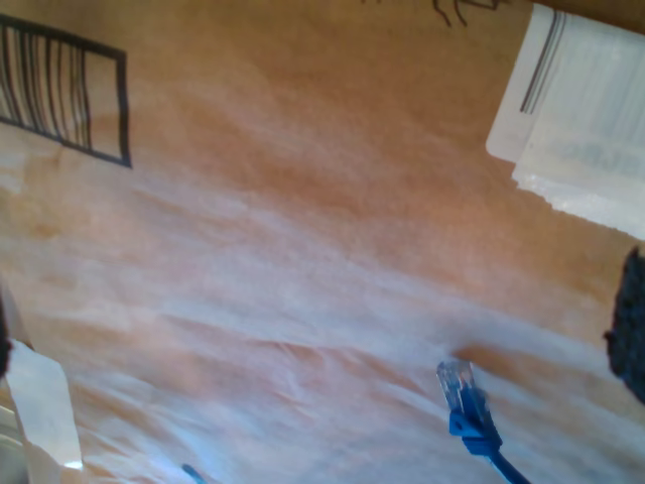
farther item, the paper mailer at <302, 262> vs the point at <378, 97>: paper mailer at <302, 262>
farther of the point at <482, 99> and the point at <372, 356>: point at <372, 356>
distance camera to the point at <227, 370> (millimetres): 276
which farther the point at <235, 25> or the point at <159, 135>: point at <159, 135>
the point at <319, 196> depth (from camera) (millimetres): 188
